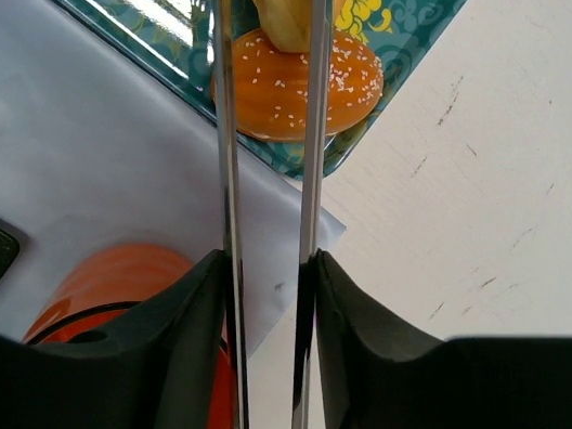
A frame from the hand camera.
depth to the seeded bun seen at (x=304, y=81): 0.180 m
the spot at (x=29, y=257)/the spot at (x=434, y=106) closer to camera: The spot at (x=29, y=257)
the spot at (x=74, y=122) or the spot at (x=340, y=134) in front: The spot at (x=74, y=122)
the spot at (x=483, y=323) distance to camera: 0.311 m
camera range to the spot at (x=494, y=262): 0.299 m
